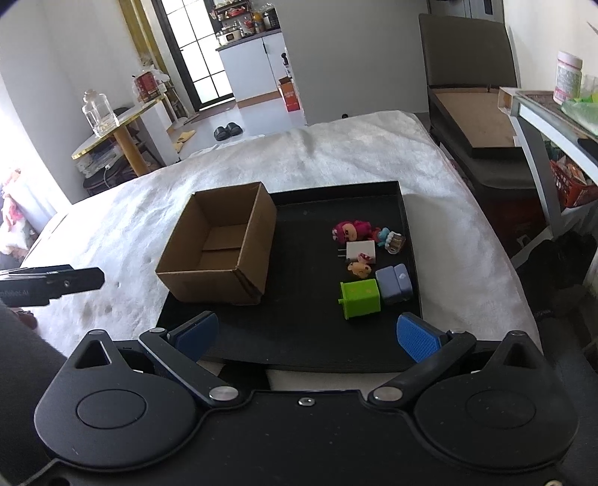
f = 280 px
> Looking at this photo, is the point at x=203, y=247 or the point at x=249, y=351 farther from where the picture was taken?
point at x=203, y=247
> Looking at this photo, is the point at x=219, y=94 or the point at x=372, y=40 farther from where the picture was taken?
point at x=219, y=94
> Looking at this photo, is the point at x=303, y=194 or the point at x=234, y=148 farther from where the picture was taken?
point at x=234, y=148
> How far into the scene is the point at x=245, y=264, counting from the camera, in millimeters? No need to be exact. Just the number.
368
